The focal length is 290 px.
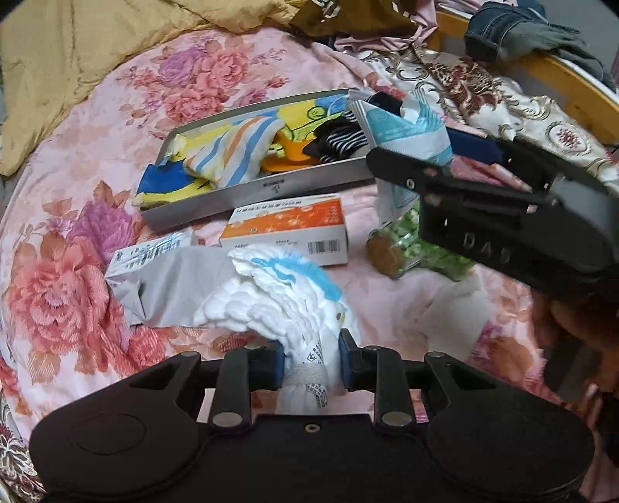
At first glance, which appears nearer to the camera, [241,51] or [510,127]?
[510,127]

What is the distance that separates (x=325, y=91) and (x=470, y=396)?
534 millimetres

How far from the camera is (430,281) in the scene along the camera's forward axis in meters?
0.291

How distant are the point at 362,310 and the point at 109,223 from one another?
355 millimetres

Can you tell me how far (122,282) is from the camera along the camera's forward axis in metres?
0.263

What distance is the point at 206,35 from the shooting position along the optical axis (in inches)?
21.18

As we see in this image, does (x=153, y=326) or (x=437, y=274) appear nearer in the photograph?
(x=153, y=326)

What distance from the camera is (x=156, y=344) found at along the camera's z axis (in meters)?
0.244

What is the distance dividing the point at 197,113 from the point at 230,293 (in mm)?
539

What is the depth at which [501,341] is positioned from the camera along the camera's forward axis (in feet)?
0.792

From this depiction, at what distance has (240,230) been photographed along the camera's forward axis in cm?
28.4

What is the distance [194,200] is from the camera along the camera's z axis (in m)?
0.304

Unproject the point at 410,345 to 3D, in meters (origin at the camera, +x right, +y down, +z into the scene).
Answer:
(0.090, 0.073, 0.251)

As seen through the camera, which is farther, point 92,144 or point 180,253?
point 92,144

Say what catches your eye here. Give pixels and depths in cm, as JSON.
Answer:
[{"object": "flat carton", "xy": [147, 252], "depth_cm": 28.7}, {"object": "bed", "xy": [97, 128], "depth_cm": 44.4}, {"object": "cloth", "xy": [182, 286], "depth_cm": 25.4}, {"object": "box", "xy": [286, 228], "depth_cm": 27.3}, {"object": "jar", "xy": [391, 252], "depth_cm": 27.0}, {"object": "tray", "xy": [271, 190], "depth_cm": 31.9}]

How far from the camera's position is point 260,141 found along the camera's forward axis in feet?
0.968

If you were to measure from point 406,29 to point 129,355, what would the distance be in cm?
74.8

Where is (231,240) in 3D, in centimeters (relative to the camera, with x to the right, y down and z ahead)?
(-8.0, -2.6, 27.7)
